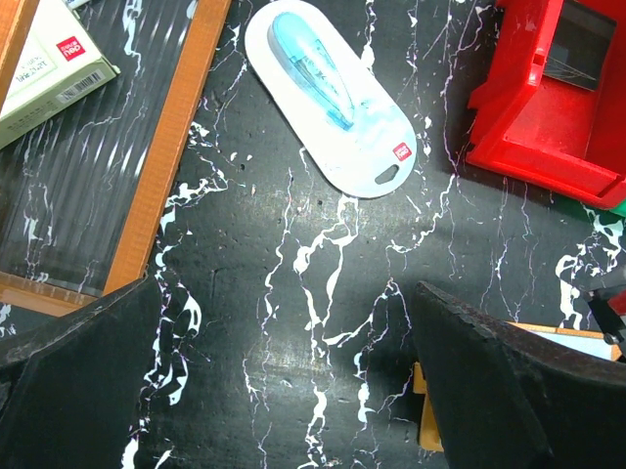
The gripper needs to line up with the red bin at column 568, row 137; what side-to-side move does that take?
right by 23.1 centimetres
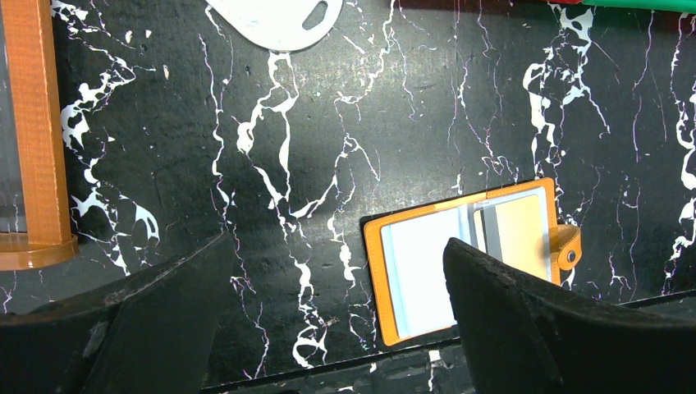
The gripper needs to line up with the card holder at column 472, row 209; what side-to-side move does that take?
right by 10.2 centimetres
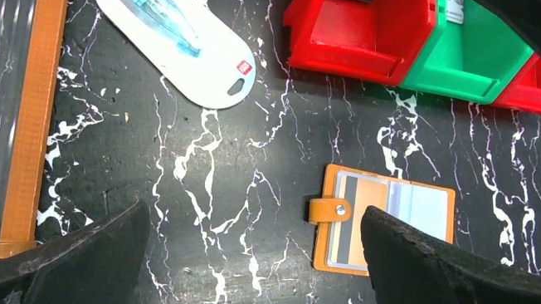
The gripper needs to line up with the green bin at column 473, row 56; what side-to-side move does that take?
right by 25.2 centimetres
